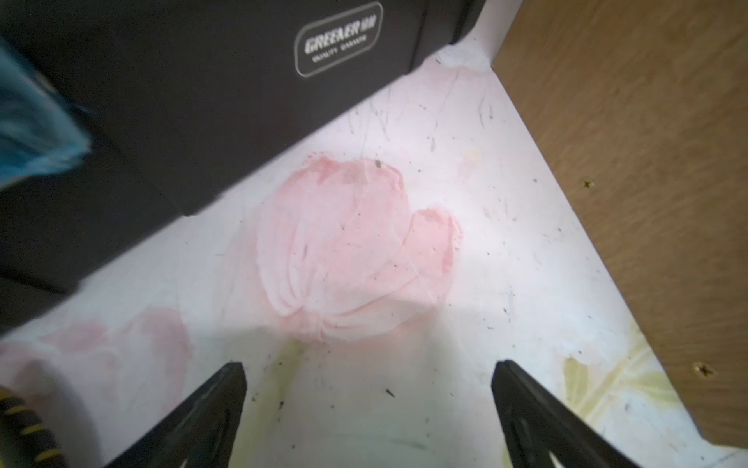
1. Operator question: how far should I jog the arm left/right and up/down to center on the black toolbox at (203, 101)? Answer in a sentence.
Shift 2.5 in to the left and 3.3 in up.
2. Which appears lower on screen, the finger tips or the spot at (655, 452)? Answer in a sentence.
The spot at (655, 452) is lower in the 2D image.
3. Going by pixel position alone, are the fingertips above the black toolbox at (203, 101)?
No.
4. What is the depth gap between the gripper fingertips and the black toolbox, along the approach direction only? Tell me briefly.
Close to 1.9 in.
